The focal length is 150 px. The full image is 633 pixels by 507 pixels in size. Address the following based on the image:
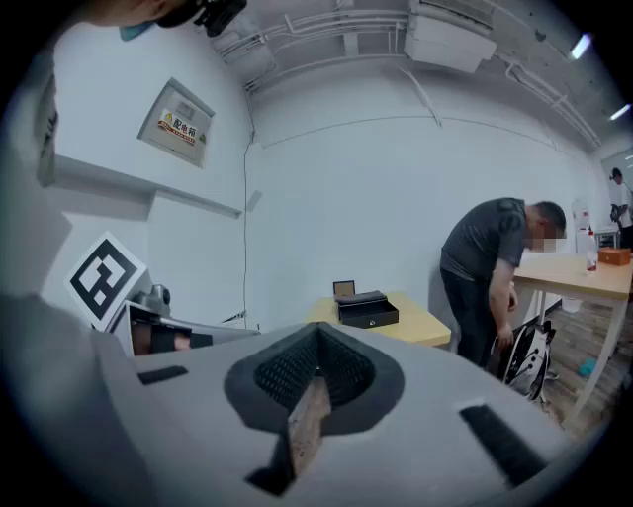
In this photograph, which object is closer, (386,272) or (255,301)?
(386,272)

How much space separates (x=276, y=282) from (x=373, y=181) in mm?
1064

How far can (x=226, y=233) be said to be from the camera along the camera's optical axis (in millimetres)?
1006

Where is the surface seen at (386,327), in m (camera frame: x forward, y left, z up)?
(0.520, -0.271, -0.304)

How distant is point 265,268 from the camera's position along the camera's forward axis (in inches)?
46.19

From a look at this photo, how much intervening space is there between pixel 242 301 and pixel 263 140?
1489 mm

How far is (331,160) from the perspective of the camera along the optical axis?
3.500ft

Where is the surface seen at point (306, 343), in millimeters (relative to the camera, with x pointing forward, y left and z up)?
(81, 7, -56)

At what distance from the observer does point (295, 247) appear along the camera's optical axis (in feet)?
3.672

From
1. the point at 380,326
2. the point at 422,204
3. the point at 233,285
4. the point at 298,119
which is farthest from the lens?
the point at 298,119

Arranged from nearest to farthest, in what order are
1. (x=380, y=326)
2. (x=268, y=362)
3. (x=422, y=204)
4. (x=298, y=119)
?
(x=268, y=362), (x=380, y=326), (x=422, y=204), (x=298, y=119)

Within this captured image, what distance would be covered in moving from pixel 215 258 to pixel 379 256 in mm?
1116

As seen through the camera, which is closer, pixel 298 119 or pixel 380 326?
pixel 380 326

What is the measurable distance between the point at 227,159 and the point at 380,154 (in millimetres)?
1180

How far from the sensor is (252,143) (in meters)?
1.221

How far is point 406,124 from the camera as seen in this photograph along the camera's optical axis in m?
0.923

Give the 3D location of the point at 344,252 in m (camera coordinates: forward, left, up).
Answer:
(1.033, -0.191, -0.013)

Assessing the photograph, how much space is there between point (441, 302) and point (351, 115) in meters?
1.675

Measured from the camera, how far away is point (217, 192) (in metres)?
0.880

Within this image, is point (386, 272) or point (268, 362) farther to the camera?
point (386, 272)

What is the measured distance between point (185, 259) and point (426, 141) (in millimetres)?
1898

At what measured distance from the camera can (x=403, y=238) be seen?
94.1 cm

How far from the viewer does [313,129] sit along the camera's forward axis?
110.7cm
